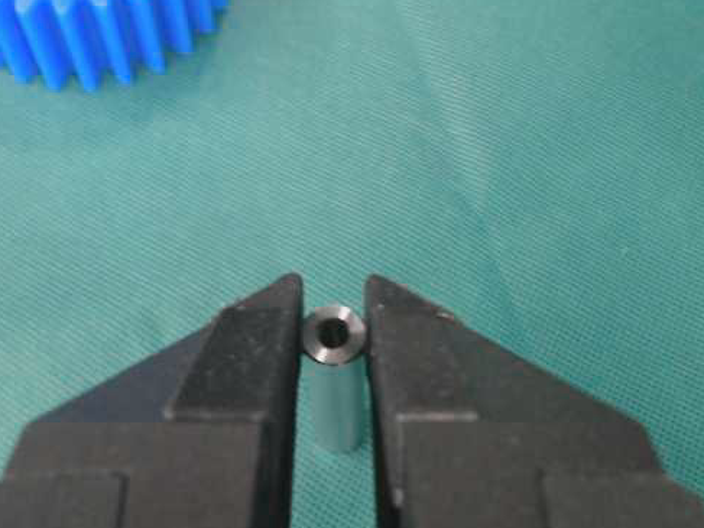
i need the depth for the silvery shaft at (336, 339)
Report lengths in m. 0.14 m
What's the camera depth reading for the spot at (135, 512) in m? 0.08 m
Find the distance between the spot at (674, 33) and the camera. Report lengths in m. 0.26 m
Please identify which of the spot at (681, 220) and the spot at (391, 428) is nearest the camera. the spot at (391, 428)
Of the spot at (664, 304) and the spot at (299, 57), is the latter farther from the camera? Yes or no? yes
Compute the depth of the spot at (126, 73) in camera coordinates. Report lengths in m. 0.24 m
